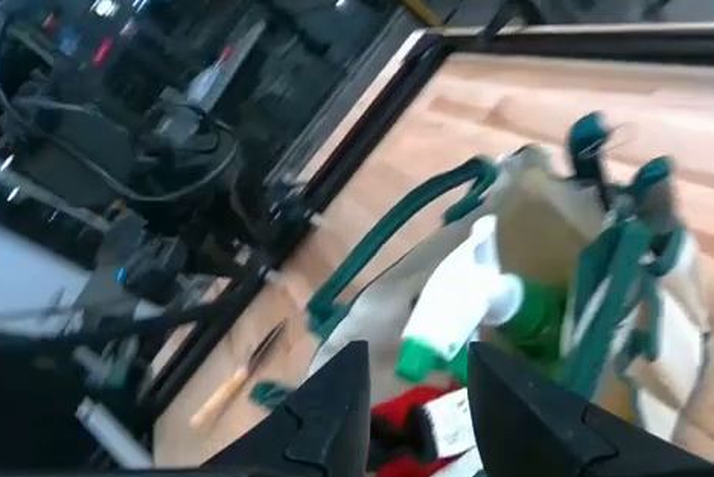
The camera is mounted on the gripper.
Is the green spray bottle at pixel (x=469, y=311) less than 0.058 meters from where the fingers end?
no
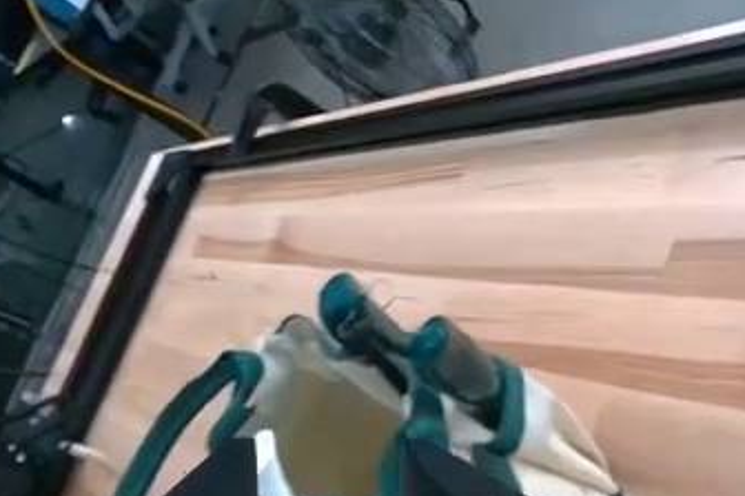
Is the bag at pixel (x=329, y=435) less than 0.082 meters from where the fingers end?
no
